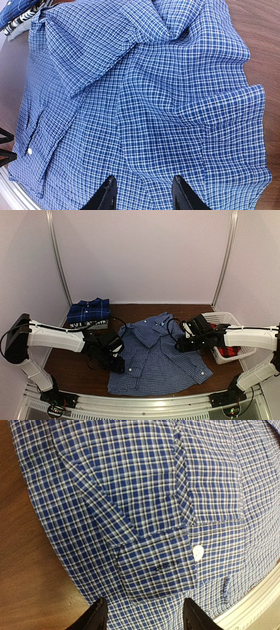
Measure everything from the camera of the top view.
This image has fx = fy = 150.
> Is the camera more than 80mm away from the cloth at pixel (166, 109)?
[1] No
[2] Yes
[2] Yes
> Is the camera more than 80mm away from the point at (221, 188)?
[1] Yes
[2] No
[1] Yes
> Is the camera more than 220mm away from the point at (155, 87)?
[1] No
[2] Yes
[1] No
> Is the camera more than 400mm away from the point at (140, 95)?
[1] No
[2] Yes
[1] No
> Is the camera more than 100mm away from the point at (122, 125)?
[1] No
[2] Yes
[2] Yes
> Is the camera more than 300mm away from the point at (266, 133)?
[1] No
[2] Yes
[1] No
